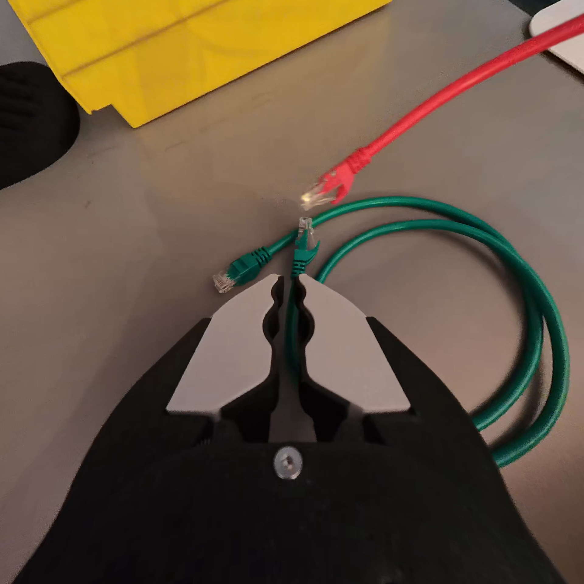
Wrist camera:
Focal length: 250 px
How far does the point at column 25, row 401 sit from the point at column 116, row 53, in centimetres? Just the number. 23.2
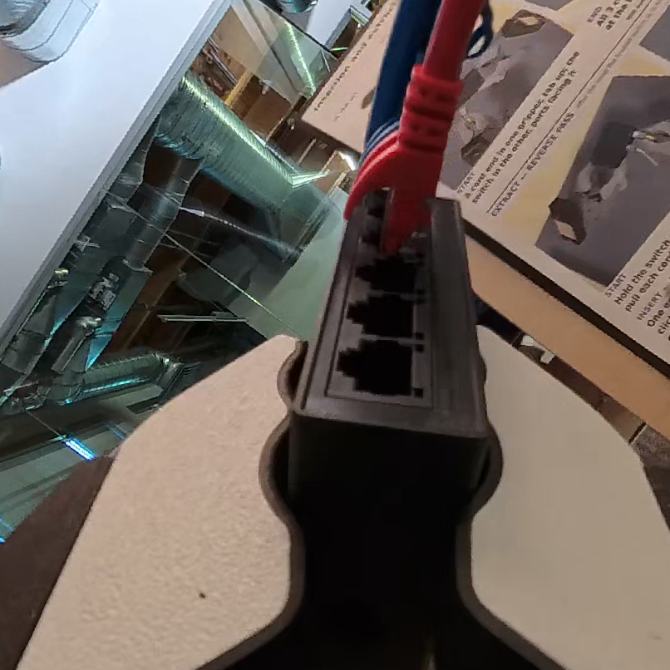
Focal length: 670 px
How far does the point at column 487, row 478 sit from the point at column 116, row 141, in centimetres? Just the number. 299.8
